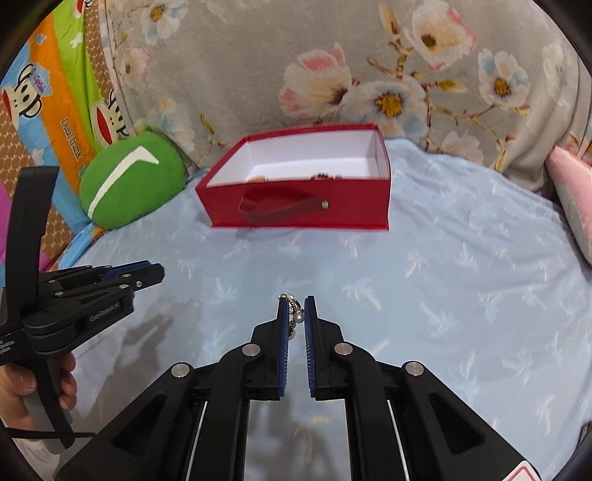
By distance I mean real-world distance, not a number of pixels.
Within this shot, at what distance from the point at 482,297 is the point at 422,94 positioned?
44.2 centimetres

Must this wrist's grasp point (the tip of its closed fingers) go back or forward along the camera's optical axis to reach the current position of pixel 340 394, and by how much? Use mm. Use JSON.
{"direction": "back", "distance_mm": 65}

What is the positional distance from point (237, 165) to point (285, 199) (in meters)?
0.230

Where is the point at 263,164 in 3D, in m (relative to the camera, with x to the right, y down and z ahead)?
(-0.091, -0.221, 0.575)

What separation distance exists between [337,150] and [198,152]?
415 mm

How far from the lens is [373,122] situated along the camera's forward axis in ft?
1.542

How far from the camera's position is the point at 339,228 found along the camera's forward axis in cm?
36.3

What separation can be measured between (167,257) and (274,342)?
0.362m

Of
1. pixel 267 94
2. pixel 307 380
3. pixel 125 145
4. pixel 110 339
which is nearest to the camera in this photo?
pixel 307 380

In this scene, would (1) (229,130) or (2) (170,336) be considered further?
(1) (229,130)

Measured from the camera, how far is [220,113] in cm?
50.8

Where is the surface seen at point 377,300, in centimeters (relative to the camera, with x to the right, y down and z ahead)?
(9.1, 5.9, 24.8)

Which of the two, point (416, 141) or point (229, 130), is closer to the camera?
point (416, 141)

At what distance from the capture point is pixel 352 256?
311 mm

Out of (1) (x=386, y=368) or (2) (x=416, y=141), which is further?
(2) (x=416, y=141)

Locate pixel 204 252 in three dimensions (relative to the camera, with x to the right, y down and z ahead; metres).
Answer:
(-0.158, 0.006, 0.366)

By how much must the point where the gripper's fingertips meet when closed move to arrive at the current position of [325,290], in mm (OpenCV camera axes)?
(32, 14, 142)

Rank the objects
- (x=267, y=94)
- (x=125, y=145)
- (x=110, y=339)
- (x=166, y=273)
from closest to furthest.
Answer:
(x=110, y=339) < (x=166, y=273) < (x=267, y=94) < (x=125, y=145)

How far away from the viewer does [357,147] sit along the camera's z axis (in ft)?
1.595

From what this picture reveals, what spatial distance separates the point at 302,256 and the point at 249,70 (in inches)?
17.95

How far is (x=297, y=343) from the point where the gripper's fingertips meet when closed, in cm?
11.0

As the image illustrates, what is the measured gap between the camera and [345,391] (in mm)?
64

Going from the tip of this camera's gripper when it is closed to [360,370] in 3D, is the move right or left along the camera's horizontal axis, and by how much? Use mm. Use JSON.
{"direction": "right", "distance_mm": 19}

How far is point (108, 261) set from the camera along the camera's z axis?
1.274 feet

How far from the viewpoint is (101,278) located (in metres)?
0.141

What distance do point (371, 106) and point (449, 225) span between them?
0.324m

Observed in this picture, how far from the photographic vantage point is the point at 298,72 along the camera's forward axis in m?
0.405
